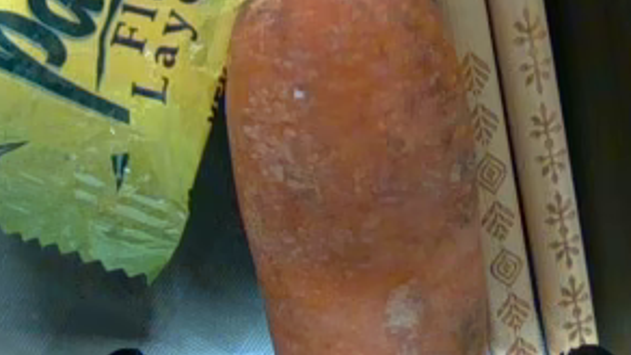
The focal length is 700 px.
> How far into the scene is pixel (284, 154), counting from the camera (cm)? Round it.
7 centimeters
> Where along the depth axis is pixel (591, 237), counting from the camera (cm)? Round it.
10 centimeters
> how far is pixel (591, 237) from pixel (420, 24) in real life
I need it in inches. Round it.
2 inches
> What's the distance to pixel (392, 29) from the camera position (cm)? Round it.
7 centimeters
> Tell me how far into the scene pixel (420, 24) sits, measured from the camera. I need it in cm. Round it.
7 centimeters
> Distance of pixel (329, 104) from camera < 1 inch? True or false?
false
